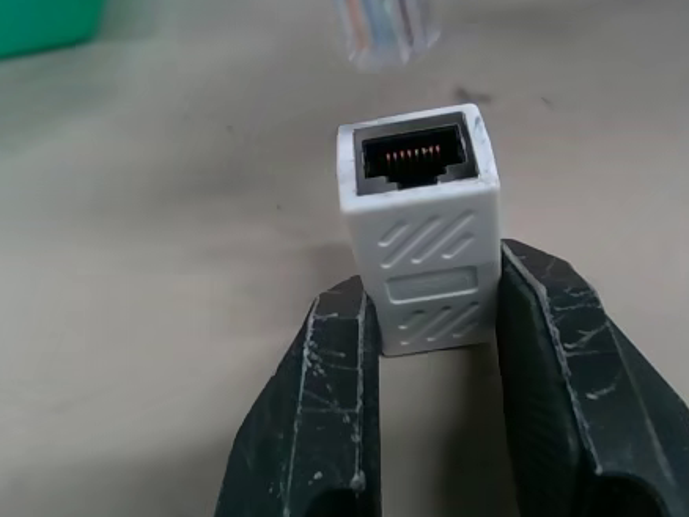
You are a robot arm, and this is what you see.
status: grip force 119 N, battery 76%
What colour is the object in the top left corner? It is green.
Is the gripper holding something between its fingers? Yes, something is held between the two fingers.
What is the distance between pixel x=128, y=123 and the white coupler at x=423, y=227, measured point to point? approx. 0.092m
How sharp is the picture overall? Rather soft and slightly blurry.
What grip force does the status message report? The reported grip force is 119 N.
